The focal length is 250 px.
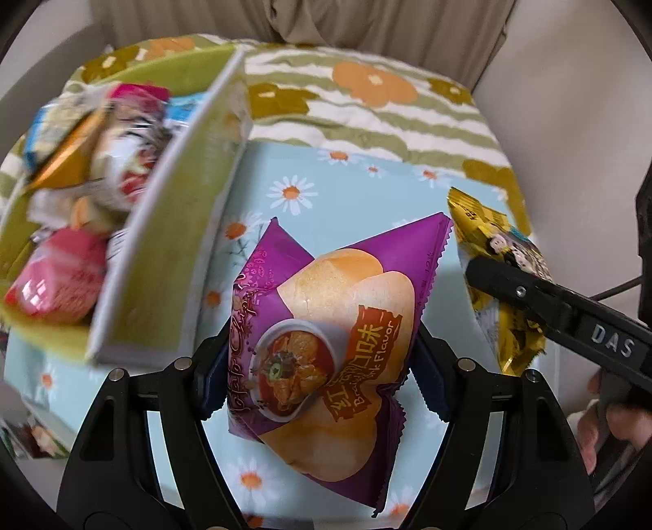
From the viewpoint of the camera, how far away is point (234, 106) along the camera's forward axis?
0.189 metres

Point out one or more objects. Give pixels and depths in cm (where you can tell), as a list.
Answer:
- blue daisy cloth (326, 179): 28.3 cm
- green snack box (175, 260)
- purple chip bag (326, 318): 7.3 cm

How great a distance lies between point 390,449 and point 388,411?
0.017 m

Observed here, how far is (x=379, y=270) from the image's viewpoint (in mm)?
79

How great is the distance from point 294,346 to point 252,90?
0.774 m

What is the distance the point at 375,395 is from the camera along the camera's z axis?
7.7 cm

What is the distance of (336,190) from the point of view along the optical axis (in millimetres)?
278

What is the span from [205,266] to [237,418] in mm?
143

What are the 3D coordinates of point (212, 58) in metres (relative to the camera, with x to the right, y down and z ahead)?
(-0.122, -0.207, 0.188)

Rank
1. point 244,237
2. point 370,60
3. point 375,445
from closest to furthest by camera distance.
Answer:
point 375,445 → point 244,237 → point 370,60

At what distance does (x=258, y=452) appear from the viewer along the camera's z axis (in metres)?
0.149

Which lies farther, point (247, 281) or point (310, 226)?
point (310, 226)

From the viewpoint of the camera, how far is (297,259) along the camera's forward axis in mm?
95

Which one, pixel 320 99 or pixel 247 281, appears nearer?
pixel 247 281

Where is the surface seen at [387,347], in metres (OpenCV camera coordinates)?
(0.021, 0.032, 0.076)

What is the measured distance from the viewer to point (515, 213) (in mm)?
535

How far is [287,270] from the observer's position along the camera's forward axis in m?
0.090

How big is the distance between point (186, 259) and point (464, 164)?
0.698 metres
